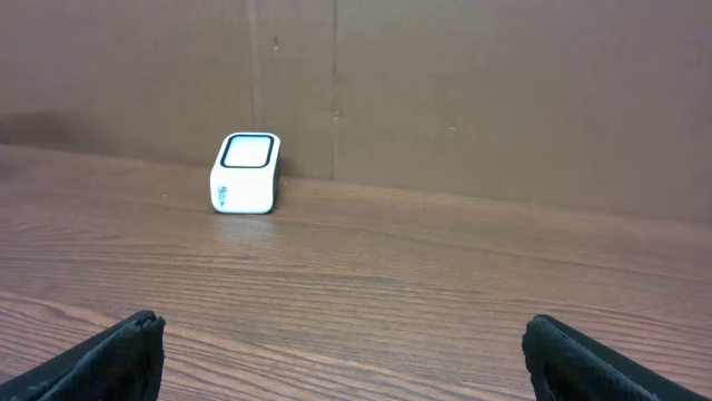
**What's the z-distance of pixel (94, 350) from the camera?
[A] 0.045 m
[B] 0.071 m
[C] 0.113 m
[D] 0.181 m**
[B]

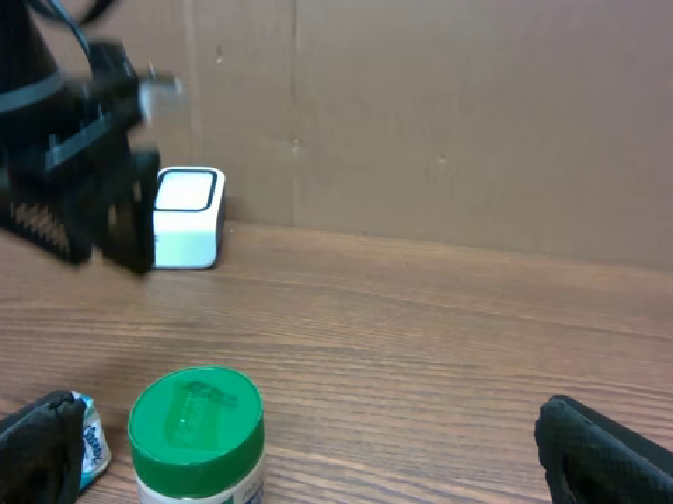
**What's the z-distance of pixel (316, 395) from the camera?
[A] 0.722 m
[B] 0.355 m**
[B]

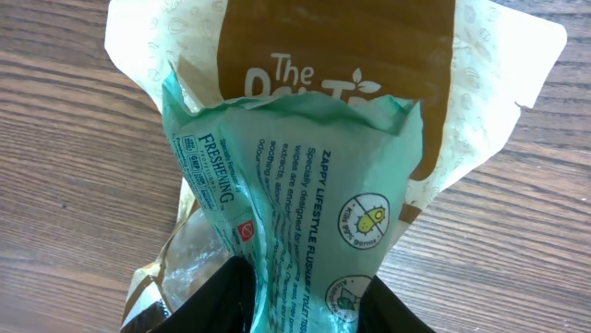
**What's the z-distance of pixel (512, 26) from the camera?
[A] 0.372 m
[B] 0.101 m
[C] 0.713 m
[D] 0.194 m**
[B]

